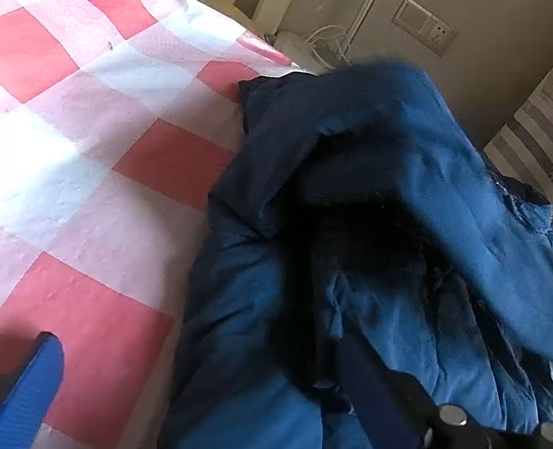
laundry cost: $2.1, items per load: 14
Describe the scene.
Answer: Dark blue clothing lies in a crumpled heap beside a red and white checked cloth. Behind it are a plain wall with a socket plate and some pale cables. Parts of the gripper show along the bottom edge.
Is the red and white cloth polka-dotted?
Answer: No, the red and white cloth has a checked pattern.
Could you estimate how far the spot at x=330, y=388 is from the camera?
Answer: Somewhere near 118 mm.
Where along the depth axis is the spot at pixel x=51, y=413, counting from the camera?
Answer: The depth is 99 mm.
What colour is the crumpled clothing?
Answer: The crumpled clothing is dark blue.
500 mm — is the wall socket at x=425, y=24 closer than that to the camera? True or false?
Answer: False.
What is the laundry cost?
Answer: $2.1
